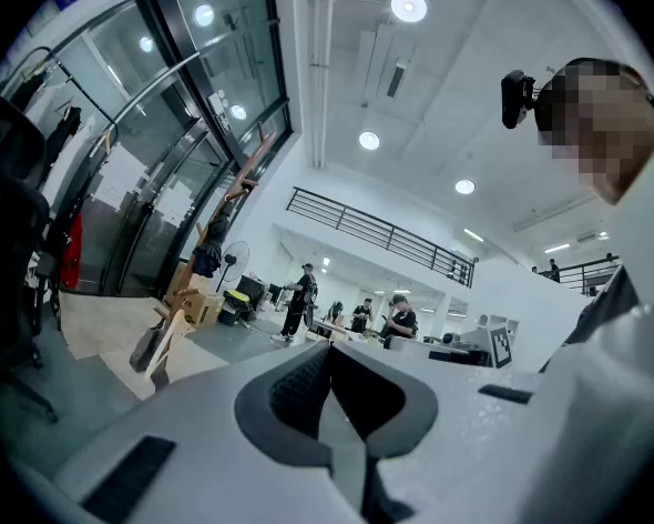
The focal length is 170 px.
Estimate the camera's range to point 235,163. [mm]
2350

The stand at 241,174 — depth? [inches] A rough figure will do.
23

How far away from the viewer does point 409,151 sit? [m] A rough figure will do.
3.72

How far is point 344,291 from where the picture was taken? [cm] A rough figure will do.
666

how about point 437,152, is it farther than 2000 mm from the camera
yes

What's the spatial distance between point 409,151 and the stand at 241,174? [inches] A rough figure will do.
189

